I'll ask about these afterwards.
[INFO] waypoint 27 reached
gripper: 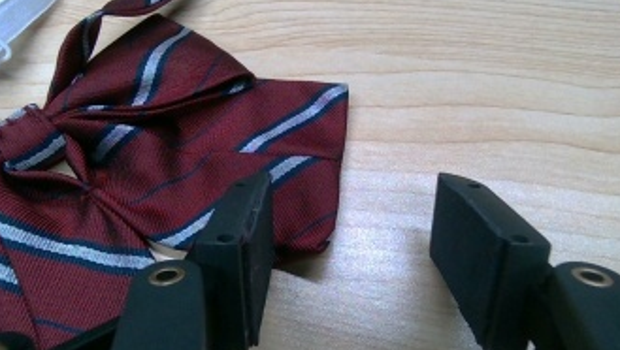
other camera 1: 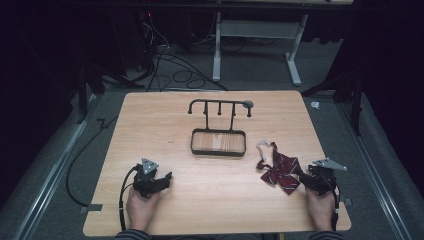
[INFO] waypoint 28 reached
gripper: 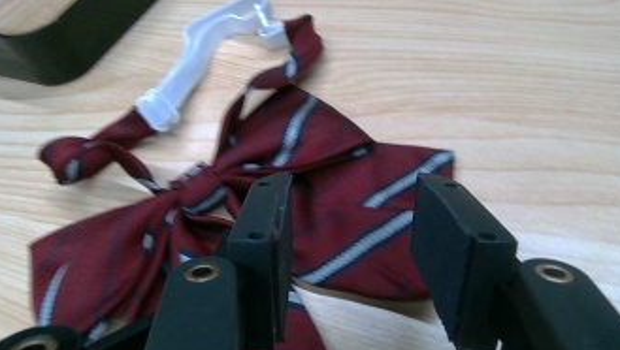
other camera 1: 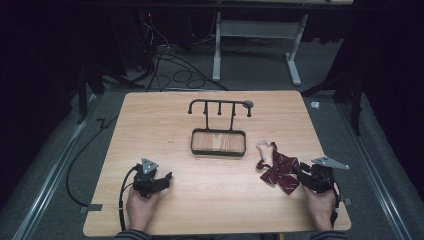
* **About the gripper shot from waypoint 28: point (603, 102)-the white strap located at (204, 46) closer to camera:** point (603, 102)
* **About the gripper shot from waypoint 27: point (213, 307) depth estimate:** 0.07 m
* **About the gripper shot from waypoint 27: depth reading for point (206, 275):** 0.07 m
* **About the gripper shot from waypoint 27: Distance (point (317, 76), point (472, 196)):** 0.08 m
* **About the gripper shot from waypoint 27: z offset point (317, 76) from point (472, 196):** 0.06 m
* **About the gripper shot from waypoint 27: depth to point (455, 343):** 0.10 m
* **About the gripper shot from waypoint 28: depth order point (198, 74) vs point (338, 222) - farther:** point (198, 74)
